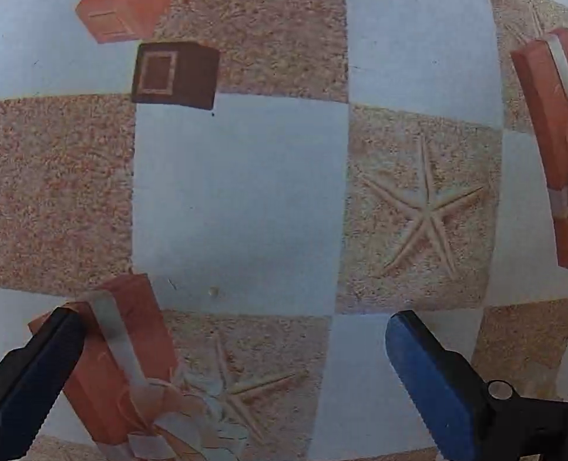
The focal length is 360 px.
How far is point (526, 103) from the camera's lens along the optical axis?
0.365ft

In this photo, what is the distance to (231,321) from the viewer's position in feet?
0.357

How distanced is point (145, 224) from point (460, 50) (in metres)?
0.120

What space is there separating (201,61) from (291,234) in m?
0.058

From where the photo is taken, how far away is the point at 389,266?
11.3 cm

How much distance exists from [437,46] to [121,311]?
5.34 inches

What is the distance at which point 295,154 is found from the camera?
0.103m

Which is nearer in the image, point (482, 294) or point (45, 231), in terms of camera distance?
point (45, 231)

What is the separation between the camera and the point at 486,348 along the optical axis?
0.124 meters

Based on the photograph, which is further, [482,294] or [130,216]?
[482,294]

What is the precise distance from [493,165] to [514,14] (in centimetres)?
6.6

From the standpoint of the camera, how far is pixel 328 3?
9.7 cm

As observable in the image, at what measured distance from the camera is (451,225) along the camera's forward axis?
114 millimetres

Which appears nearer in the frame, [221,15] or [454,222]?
[221,15]

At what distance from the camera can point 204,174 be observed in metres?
0.101

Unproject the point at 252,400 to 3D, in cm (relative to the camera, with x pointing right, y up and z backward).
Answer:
(-0.9, -5.9, -11.4)

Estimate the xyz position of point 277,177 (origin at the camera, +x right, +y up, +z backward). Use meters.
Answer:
(-0.002, 0.015, -0.104)

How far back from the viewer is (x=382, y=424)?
4.86 inches

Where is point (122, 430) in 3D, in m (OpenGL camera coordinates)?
(-0.057, -0.077, -0.111)

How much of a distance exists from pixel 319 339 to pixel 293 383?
0.73 inches

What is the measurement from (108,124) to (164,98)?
0.019m
